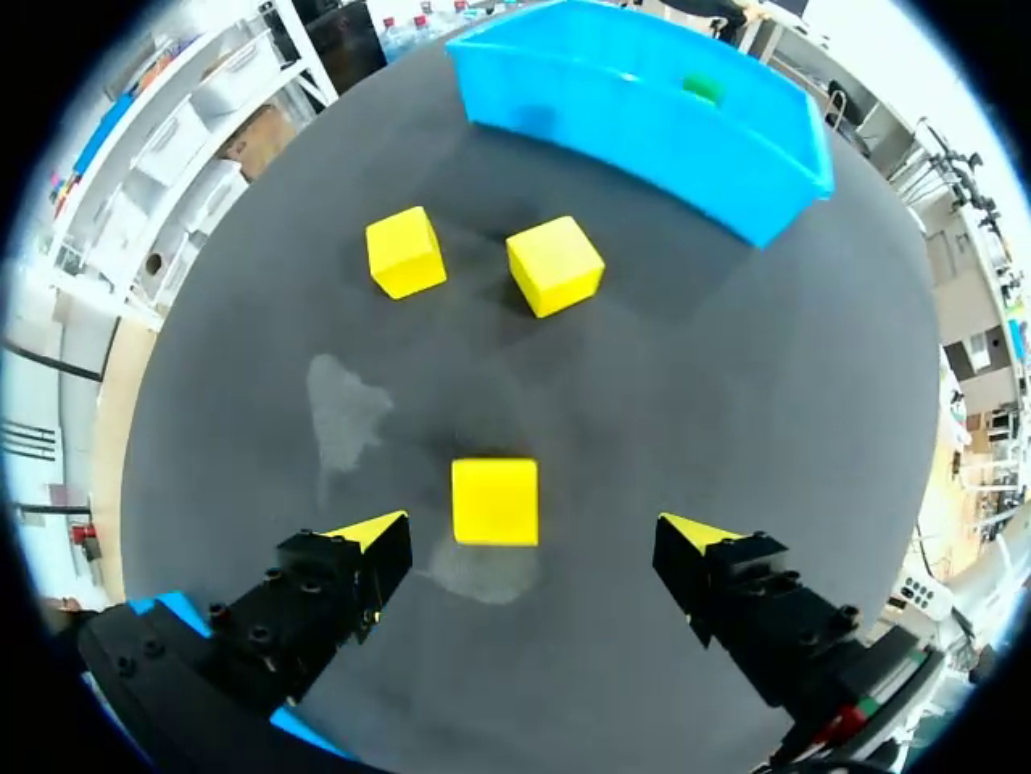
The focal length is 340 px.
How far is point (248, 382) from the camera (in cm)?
15.5
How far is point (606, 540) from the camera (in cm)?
14.1
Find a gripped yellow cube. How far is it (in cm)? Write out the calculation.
Pixel: (492, 491)
Edge pixels: (453, 502), (537, 502)
Apparent size = 537 − 453 = 84 px
Real size ≈ 3.0 cm
Depth = focal length × real size ÷ apparent size = 340 × 3.0 ÷ 84 = 12.1 cm
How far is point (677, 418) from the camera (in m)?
0.150
